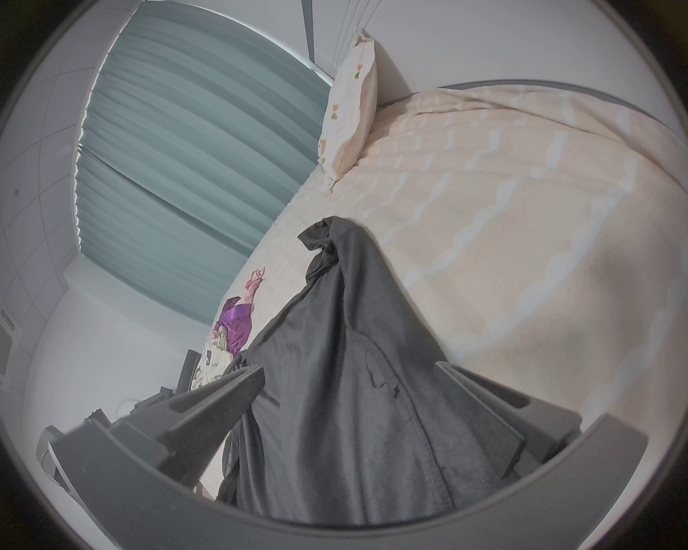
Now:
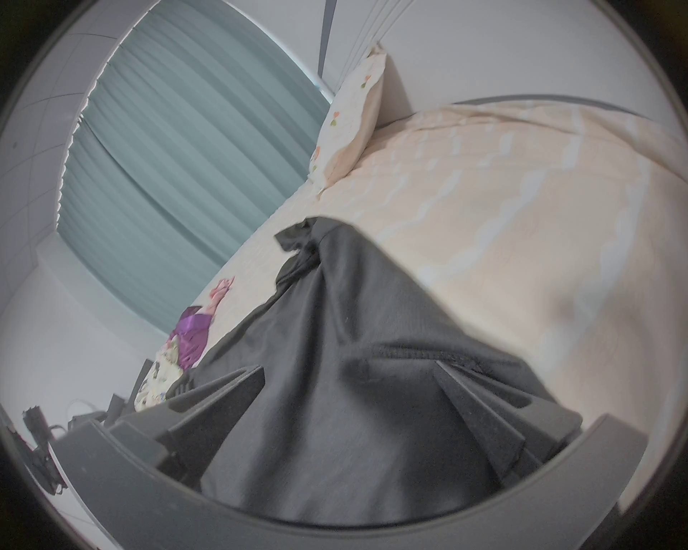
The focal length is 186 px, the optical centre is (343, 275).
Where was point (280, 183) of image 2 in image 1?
[291, 169]
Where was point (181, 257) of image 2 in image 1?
[208, 253]
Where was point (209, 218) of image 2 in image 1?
[228, 213]
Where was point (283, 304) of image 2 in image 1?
[314, 294]
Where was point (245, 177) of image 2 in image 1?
[257, 169]
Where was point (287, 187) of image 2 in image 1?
[299, 172]
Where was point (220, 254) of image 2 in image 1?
[244, 245]
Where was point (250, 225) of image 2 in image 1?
[269, 214]
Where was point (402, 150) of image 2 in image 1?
[403, 139]
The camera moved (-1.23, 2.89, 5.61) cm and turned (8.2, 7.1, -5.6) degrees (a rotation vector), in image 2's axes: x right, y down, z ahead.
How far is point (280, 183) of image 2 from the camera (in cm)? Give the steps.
Same point in image 1: (291, 169)
Lens distortion: too large to triangulate
Estimated depth ≈ 130.7 cm
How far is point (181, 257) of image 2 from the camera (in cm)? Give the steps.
Same point in image 1: (208, 253)
Lens distortion: too large to triangulate
Estimated depth ≈ 142.3 cm
